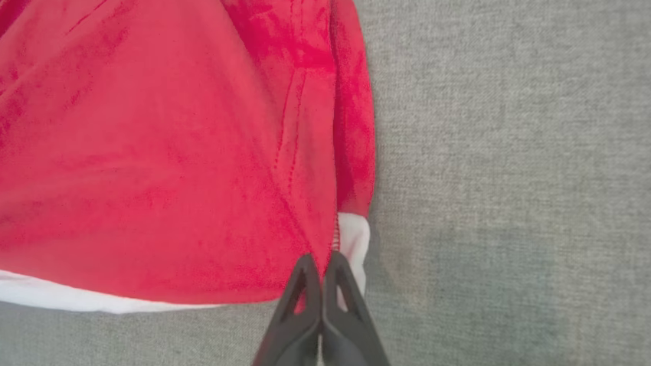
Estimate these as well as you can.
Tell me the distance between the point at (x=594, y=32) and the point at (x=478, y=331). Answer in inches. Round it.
about 4 in
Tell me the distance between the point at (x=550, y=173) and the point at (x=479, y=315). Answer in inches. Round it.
about 2 in
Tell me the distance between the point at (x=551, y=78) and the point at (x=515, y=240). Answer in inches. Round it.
about 2 in
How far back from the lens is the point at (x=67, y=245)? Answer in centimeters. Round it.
about 18 cm
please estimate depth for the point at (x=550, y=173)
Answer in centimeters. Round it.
about 12 cm
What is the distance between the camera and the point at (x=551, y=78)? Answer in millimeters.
about 128 mm
